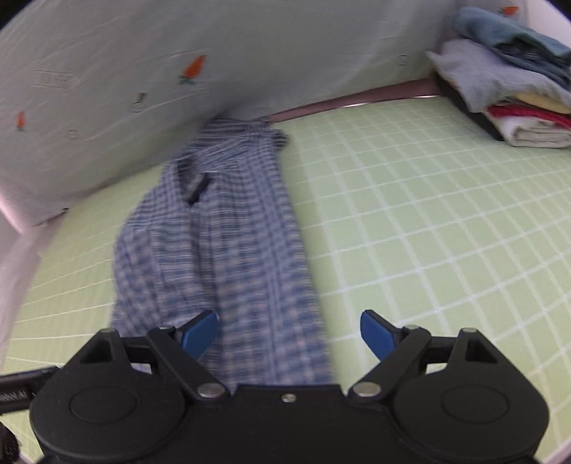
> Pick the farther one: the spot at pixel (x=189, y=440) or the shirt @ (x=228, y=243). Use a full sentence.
Ranking the spot at pixel (x=189, y=440) and the shirt @ (x=228, y=243) by depth, the farther comes out as the shirt @ (x=228, y=243).
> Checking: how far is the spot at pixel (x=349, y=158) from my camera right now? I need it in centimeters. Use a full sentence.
The distance between the lens and the spot at pixel (x=349, y=158) is 40.2 cm.
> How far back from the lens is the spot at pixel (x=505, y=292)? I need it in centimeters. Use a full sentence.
The distance between the lens and the spot at pixel (x=505, y=292) is 19.9 cm.
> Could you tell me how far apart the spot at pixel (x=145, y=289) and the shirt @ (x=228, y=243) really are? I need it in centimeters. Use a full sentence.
As the crow flies, the spot at pixel (x=145, y=289) to the shirt @ (x=228, y=243) is 11.1 cm.
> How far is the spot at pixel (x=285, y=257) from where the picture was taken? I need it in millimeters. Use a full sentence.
The z-distance from the camera to the spot at pixel (x=285, y=257) is 278 mm.
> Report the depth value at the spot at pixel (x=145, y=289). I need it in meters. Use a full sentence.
The spot at pixel (x=145, y=289) appears at a camera distance of 0.267 m.
